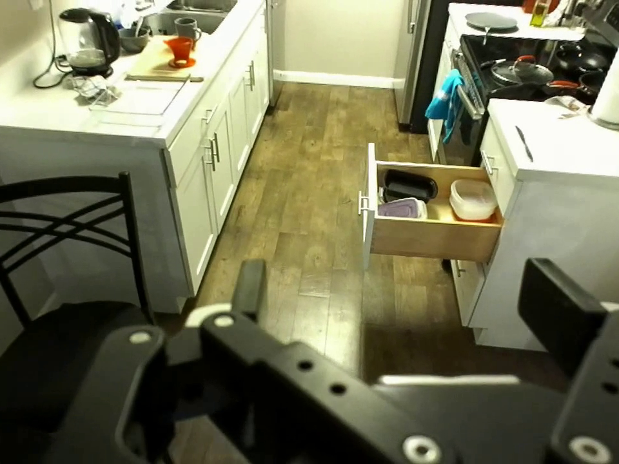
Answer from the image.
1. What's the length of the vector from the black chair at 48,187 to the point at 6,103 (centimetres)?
53 cm
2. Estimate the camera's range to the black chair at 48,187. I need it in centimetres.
140 cm
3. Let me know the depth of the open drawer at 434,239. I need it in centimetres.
173 cm
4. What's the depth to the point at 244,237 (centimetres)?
267 cm
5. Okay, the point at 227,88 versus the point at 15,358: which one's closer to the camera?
The point at 15,358
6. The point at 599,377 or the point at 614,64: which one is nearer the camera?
The point at 599,377
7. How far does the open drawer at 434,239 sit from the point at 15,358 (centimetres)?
141 cm
